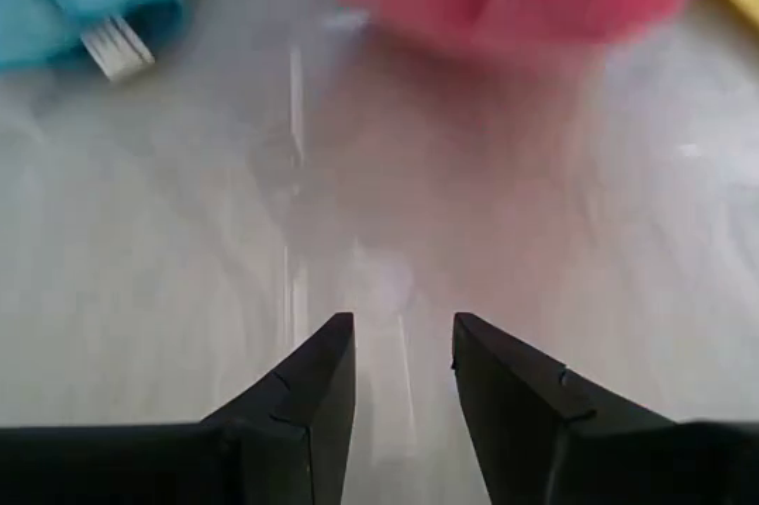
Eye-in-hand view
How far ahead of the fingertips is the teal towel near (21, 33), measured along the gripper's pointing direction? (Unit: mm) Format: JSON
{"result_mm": 104}
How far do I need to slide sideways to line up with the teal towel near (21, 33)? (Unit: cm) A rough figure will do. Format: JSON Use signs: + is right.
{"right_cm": -15}
